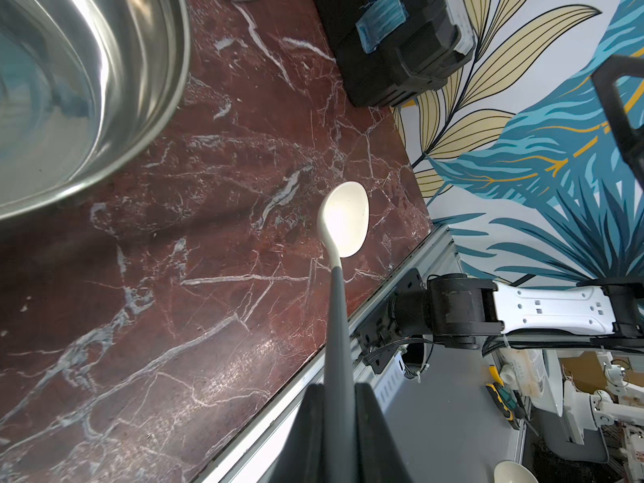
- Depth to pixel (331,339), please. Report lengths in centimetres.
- ~10.5 cm
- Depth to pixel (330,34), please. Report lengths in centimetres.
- ~46.8 cm
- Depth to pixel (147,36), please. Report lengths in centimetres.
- ~19.6 cm
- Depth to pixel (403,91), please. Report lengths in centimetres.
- ~49.5 cm
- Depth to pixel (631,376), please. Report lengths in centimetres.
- ~81.2 cm
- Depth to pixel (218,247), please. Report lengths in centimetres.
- ~28.1 cm
